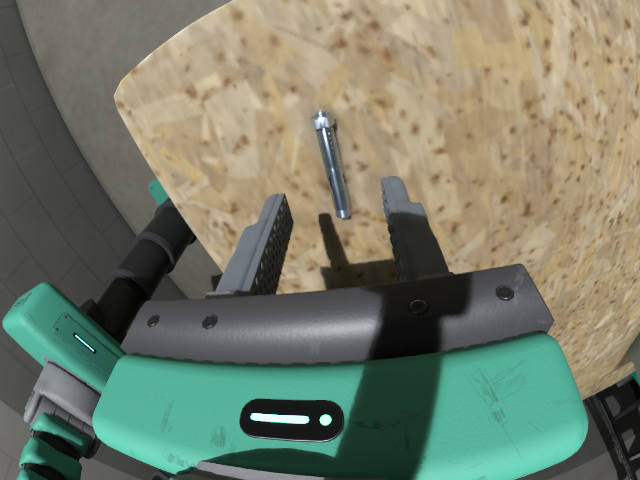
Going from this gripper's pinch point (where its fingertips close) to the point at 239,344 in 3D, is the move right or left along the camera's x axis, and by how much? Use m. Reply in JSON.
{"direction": "left", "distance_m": 0.026}

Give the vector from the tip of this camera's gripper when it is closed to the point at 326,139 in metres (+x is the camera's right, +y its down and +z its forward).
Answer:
(-0.004, -0.049, 0.040)

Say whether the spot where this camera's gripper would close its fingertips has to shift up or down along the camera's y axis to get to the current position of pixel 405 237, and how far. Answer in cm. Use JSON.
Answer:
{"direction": "down", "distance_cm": 2.0}

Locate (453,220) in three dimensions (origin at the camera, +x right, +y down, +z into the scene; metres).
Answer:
(0.119, -0.017, 0.236)

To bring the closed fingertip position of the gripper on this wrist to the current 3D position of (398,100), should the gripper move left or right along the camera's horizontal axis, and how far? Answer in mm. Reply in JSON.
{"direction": "right", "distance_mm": 47}

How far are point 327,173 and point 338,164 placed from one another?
0.011m

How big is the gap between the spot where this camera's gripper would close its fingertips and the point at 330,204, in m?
0.087

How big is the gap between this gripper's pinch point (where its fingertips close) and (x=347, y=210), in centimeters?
7.8

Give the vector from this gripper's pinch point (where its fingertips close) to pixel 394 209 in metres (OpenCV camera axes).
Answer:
(0.022, 0.008, -0.037)

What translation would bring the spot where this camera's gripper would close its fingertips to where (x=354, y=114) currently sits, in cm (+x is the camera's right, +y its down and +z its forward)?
(1.6, -6.9, 3.9)

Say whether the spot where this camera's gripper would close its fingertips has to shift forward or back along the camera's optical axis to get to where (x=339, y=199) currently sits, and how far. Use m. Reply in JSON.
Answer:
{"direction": "forward", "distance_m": 0.068}

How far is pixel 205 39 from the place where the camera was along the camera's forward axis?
159 millimetres

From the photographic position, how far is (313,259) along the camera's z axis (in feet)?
0.903

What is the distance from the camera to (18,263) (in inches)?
29.06

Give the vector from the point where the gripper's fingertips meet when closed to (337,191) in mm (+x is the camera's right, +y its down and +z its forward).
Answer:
(5, -16, 64)

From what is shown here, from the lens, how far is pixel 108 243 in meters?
1.277

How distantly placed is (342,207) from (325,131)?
0.205 ft

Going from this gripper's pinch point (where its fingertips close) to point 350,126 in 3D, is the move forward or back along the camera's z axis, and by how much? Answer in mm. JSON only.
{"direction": "forward", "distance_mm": 45}

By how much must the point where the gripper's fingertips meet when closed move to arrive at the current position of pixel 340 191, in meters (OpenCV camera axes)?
(0.007, -0.016, 0.064)
